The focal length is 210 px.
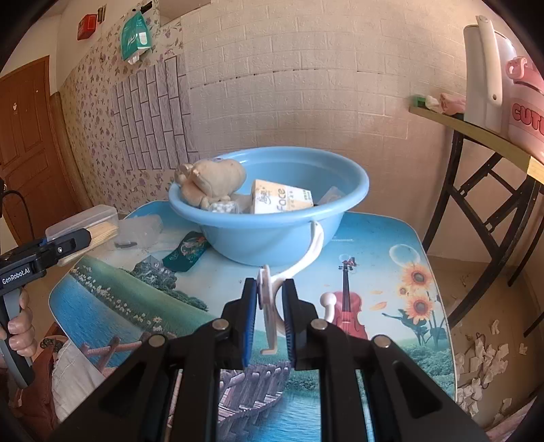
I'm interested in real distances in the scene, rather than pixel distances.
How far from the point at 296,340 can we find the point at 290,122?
2.520ft

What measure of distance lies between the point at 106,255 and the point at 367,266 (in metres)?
0.419

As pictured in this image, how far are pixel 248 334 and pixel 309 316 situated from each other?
0.027 m

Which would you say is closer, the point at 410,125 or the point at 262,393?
the point at 262,393

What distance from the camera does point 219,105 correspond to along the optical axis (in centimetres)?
72.7

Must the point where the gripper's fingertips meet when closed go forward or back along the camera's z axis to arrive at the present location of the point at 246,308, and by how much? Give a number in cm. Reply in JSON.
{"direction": "back", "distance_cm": 4.2}

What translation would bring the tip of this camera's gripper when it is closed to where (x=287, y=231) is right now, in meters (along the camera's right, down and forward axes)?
(0.015, -0.035, 0.062)

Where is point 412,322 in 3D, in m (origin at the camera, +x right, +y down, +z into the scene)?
(0.146, 0.095, 0.162)

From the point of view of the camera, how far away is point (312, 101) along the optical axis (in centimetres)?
62.5

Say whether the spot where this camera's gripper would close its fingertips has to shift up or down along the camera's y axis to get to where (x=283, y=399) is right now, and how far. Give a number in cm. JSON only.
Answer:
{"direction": "down", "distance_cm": 9.6}

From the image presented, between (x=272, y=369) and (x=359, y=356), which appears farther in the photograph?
(x=272, y=369)

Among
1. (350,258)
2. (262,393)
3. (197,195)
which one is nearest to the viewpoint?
(262,393)

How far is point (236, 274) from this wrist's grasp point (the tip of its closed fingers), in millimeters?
122

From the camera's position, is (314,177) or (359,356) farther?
(314,177)

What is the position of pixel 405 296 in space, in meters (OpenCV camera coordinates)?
(0.152, 0.075, 0.189)

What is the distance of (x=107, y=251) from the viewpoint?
0.982 ft

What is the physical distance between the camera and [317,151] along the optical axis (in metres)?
0.328

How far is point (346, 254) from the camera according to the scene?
10.13 inches

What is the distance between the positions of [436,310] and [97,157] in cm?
193.2

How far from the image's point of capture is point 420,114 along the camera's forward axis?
43.5 centimetres

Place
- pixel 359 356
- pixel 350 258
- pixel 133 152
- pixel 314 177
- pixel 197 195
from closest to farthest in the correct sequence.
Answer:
pixel 359 356, pixel 197 195, pixel 350 258, pixel 314 177, pixel 133 152

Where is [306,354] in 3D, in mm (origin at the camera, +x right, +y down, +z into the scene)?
(14, 46, 67)

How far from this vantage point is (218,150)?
0.857m

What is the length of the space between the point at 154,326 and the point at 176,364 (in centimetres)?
15.9

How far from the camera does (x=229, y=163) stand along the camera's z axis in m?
0.244

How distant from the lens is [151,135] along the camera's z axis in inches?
35.66

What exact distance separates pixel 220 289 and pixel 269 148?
0.260m
